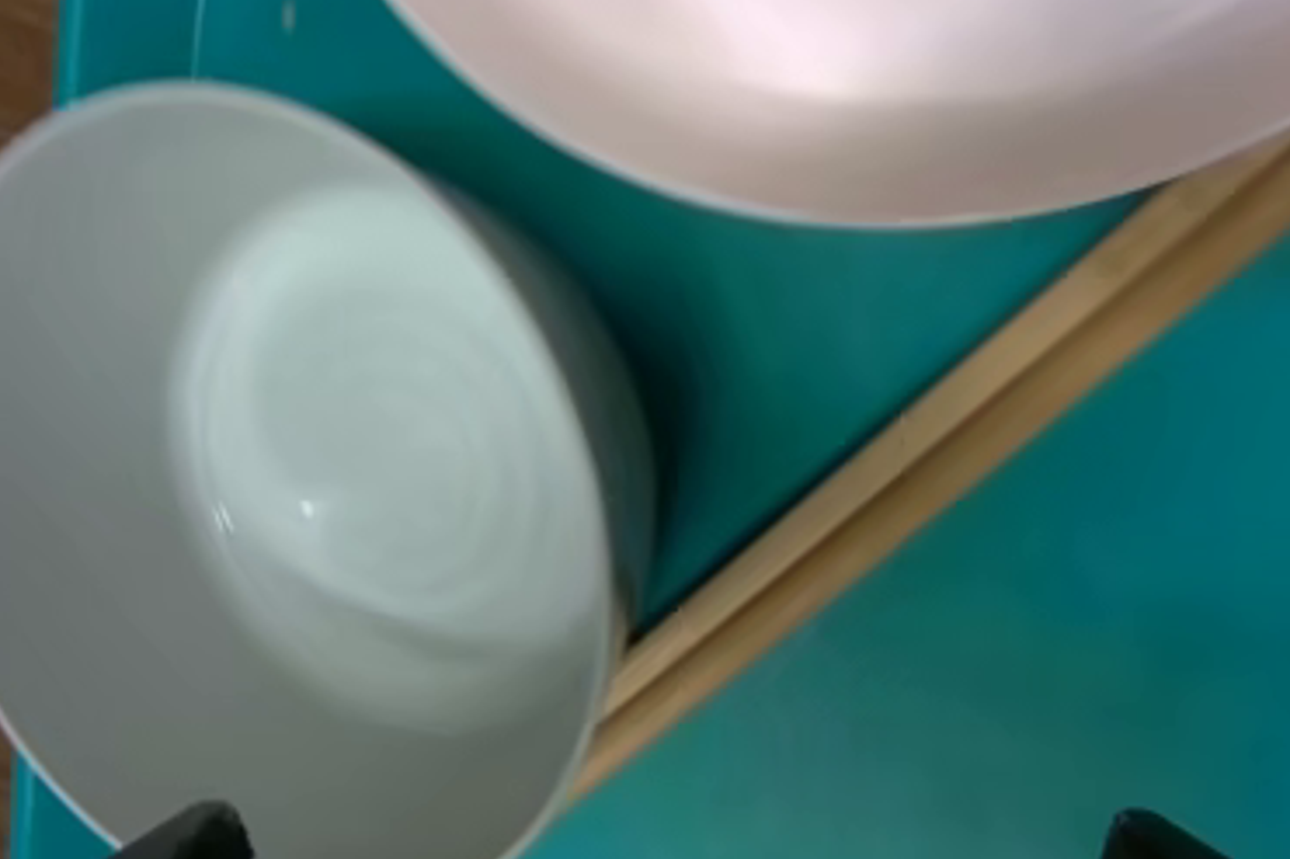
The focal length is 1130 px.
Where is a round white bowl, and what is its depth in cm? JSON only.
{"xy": [279, 439], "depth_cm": 19.8}
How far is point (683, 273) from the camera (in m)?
0.174
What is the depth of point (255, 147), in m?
0.164
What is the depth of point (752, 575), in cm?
18.0
